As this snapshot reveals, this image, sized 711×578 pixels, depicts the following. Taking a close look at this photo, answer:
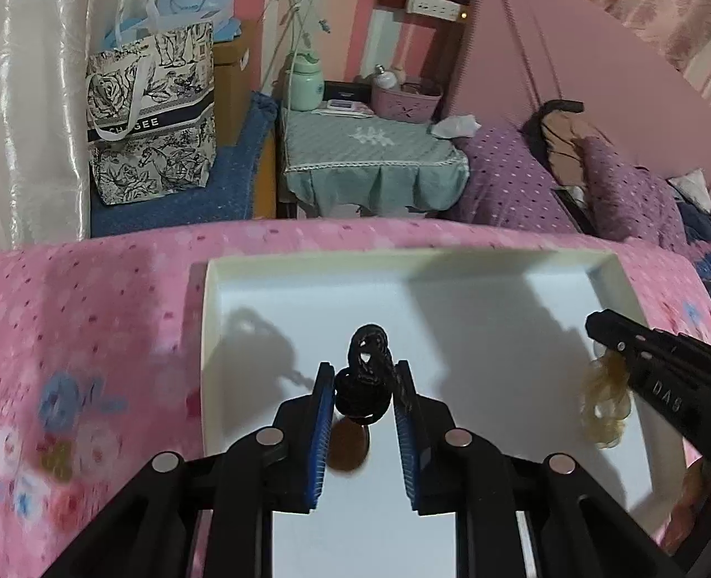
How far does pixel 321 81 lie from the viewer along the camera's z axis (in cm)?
81.0

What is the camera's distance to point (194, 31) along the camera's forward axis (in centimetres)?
39.5

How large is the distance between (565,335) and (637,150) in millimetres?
1428

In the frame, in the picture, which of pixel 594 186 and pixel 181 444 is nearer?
pixel 181 444

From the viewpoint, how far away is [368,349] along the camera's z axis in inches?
4.94

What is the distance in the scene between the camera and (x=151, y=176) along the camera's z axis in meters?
0.56

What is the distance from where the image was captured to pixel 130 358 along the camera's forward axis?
16.8 centimetres

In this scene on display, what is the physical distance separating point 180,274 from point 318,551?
0.608ft

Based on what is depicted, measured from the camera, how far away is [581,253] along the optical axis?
24.4 centimetres

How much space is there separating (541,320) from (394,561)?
0.646 ft

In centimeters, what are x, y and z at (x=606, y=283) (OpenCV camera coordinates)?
(23.2, -0.5, 25.5)

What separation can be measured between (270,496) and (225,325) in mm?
144

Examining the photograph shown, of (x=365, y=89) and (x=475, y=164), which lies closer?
(x=475, y=164)

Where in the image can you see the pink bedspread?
(58, 379)

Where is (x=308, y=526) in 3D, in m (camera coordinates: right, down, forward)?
(-0.025, 0.123, 0.146)

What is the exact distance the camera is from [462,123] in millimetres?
820

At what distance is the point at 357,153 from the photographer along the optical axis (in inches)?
30.79

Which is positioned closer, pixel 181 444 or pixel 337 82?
pixel 181 444
